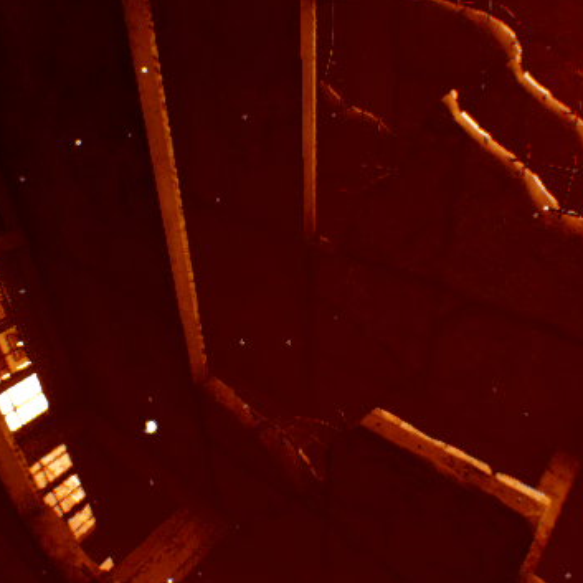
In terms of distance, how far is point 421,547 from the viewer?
6725 mm

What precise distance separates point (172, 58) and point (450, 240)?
6.02 m

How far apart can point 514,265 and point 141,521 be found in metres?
12.5

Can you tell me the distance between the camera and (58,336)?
1172 centimetres

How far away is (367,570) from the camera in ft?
25.8

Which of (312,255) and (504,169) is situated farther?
(312,255)

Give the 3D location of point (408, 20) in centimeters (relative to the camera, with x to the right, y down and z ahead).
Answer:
(200, -466, 912)

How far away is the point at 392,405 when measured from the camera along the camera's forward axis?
34.2ft

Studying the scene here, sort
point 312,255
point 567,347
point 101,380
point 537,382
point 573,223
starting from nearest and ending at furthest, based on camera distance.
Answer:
point 573,223 < point 567,347 < point 537,382 < point 312,255 < point 101,380

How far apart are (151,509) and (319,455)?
4.70 meters

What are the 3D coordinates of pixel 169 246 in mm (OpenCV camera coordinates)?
(-1673, -609, 7100)

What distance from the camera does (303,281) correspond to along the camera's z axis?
10277 millimetres

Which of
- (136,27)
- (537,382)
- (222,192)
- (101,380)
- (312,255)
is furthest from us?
(101,380)

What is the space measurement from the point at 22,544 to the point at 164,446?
10.1 ft

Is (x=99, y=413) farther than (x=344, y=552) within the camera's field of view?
Yes

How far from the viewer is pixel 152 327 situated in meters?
8.54

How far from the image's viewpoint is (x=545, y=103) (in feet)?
27.6

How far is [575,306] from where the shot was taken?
7168 mm

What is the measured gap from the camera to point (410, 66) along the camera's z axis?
31.6 ft

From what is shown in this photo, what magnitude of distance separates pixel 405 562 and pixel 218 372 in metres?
7.67

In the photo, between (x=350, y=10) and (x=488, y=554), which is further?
(x=350, y=10)

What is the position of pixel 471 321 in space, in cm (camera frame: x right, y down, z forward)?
(276, 45, 831)

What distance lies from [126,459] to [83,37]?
9044 mm
